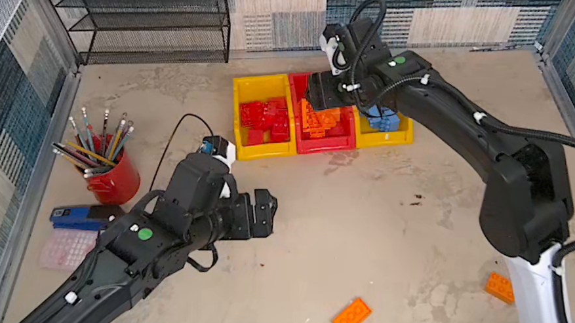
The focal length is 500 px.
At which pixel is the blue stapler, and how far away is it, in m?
(71, 218), 0.924 m
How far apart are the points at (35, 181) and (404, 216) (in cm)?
78.1
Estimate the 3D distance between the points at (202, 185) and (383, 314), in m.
0.445
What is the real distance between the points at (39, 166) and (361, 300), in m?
0.745
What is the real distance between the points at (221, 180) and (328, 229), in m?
0.405
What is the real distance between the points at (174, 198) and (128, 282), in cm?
11.0
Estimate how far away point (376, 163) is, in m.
1.031
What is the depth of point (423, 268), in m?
0.893
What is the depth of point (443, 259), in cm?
90.5
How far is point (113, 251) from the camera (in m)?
0.529
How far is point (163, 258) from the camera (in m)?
0.540
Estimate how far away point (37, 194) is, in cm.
102.9
